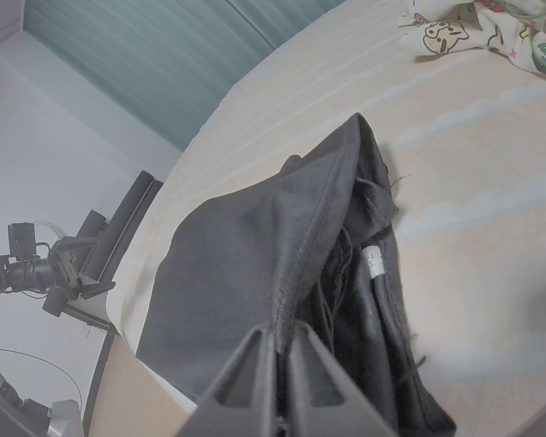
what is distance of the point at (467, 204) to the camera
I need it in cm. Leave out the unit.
9.2
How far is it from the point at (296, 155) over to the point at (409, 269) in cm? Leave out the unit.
17.2
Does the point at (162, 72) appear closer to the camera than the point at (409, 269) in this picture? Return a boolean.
false
